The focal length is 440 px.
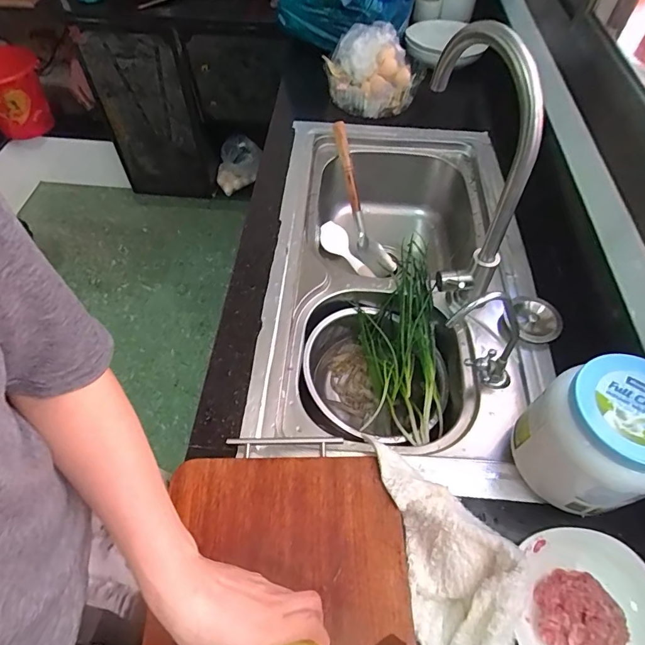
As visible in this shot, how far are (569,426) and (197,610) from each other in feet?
1.299

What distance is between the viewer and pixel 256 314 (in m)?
0.695

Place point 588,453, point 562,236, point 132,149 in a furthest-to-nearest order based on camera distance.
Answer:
1. point 132,149
2. point 562,236
3. point 588,453

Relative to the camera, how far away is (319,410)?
26.05 inches

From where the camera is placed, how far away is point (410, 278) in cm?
77.2

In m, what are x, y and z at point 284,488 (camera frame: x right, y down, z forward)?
(-0.045, 0.195, 0.515)

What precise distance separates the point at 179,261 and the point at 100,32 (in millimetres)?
773

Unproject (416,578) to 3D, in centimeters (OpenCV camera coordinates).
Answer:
(10.2, 27.9, 47.5)

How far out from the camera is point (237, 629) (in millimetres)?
350

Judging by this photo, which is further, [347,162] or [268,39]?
[268,39]

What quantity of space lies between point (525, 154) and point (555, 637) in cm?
55.9

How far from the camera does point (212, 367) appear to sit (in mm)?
633

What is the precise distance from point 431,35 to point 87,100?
1.521 m

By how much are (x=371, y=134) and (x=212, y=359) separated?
67.2 cm

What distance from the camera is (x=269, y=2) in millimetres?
1248

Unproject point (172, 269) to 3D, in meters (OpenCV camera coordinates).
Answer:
(-0.595, -0.211, 1.733)

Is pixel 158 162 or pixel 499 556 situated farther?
pixel 158 162

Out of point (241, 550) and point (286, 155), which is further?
point (286, 155)

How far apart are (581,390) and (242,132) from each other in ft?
5.412

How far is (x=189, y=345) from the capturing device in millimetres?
1553

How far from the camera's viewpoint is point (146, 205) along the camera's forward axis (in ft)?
6.136

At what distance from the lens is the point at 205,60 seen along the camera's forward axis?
4.492 ft

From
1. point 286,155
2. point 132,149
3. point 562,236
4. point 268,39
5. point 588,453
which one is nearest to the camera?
point 588,453
